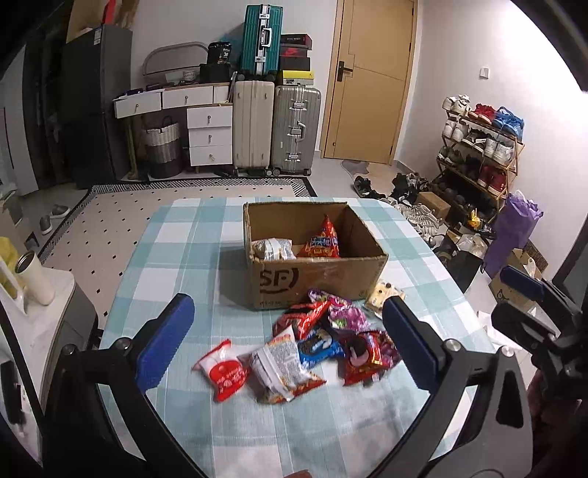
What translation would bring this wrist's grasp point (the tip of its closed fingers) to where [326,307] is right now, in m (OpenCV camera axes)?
(0.063, 0.088, 0.233)

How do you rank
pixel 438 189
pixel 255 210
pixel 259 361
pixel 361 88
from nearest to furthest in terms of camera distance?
pixel 259 361, pixel 255 210, pixel 438 189, pixel 361 88

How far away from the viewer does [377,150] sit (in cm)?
304.4

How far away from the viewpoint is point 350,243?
1.637ft

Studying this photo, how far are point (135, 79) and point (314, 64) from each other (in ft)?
6.703

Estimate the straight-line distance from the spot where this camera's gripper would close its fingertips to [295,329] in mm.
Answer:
238

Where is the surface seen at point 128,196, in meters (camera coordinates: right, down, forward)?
(-1.510, -0.358, 1.728)

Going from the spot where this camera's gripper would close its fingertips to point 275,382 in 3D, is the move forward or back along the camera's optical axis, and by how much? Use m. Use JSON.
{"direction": "forward", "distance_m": 0.133}

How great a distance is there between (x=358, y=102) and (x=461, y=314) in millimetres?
2933

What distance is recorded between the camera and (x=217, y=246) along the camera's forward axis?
0.547m

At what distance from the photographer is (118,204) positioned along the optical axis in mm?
1607

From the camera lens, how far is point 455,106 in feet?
4.760

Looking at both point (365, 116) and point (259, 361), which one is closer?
point (259, 361)

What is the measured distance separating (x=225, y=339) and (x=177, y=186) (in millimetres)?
1921

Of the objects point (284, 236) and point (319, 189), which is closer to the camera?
point (284, 236)

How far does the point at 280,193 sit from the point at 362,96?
74.36 inches

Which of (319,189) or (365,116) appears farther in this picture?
(365,116)

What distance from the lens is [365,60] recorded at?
214.9 centimetres

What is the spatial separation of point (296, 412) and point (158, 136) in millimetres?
2234

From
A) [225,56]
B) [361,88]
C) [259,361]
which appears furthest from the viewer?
[361,88]

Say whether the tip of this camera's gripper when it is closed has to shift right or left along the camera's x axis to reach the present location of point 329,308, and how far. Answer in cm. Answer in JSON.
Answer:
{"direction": "right", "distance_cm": 6.9}

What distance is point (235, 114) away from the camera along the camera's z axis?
70.13 inches

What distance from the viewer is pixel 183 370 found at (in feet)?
0.974

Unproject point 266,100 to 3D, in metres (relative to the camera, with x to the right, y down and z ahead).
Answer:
(-0.199, -1.179, 1.757)

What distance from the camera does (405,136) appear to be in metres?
2.932

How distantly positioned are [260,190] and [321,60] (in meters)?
1.818

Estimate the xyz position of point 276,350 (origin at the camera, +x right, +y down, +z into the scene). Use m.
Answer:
(-0.018, 0.169, 0.298)
